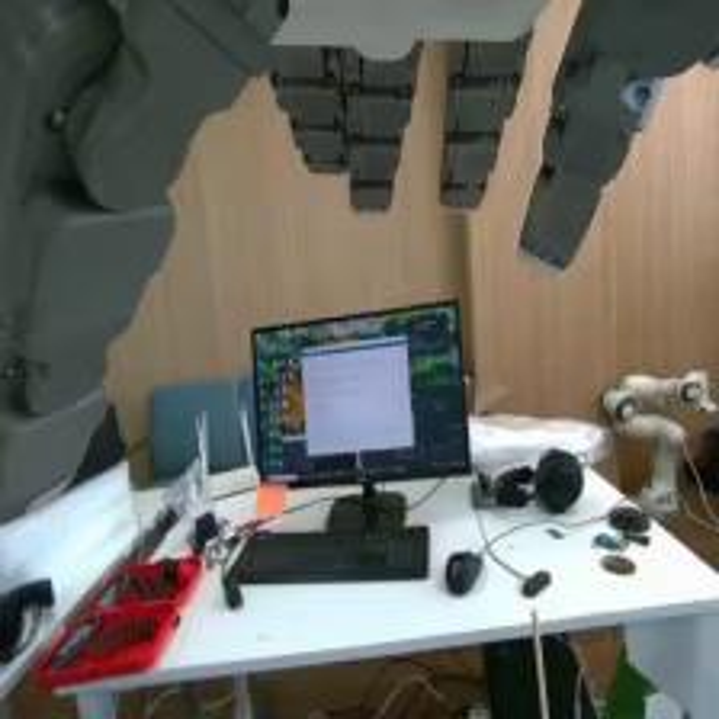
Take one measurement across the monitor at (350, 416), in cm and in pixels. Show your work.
Real size ≈ 52.5 cm
Endpoints: (259, 422), (464, 409)
Size in the image = sqrt((464 - 259)^2 + (422 - 409)^2) = 205 px
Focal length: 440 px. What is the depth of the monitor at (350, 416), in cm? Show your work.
Distance = focal length * real size / size in the image = 440 * 52.5 / 205 = 112.7 cm
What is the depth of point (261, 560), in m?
0.996
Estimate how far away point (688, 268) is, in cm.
259.7
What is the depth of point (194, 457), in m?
2.476
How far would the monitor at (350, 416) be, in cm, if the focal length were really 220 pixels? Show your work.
Distance = focal length * real size / size in the image = 220 * 52.5 / 205 = 56.3 cm
